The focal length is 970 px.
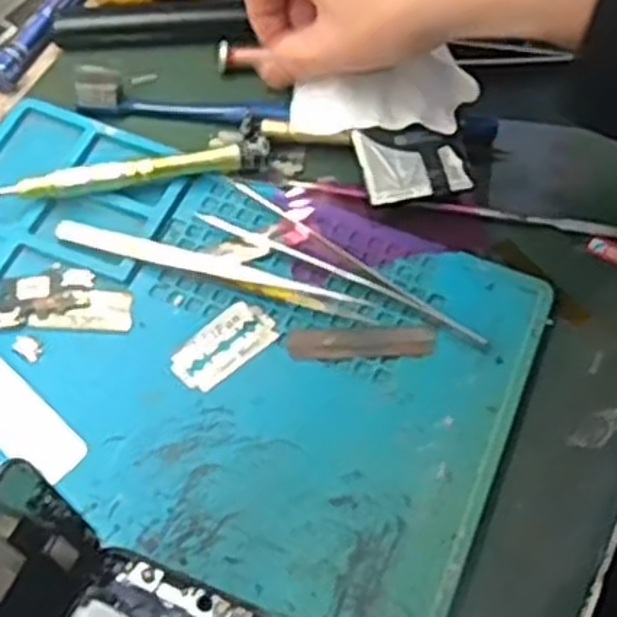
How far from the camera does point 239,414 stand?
14.03 inches

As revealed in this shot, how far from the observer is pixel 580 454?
1.146ft

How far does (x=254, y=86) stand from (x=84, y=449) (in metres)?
0.190

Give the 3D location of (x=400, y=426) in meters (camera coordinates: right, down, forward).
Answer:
(0.034, 0.043, 0.356)

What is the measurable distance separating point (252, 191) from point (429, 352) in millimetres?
100

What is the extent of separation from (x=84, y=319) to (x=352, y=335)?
4.10 inches

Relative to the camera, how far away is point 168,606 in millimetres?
313

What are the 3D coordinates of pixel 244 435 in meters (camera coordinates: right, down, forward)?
(-0.024, 0.046, 0.352)

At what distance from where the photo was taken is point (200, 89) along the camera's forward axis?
44.4 cm

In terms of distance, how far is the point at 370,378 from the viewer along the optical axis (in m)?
0.365

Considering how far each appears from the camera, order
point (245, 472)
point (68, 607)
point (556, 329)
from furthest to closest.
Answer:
point (556, 329) > point (245, 472) > point (68, 607)

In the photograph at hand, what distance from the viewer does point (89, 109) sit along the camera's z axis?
426 mm

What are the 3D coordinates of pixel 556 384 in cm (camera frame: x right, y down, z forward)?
(9.5, 2.9, 37.0)

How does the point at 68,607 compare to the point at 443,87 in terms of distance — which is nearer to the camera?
the point at 68,607

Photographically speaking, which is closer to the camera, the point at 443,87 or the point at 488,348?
the point at 488,348

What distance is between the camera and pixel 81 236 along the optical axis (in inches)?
15.33

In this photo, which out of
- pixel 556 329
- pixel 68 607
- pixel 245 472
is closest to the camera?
pixel 68 607

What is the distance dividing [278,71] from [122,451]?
0.187 m

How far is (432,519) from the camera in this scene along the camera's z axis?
13.30 inches

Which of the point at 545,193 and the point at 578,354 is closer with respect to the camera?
the point at 578,354

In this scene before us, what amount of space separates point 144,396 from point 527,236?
0.560ft

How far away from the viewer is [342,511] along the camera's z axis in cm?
33.8

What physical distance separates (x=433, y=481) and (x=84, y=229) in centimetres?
17.1
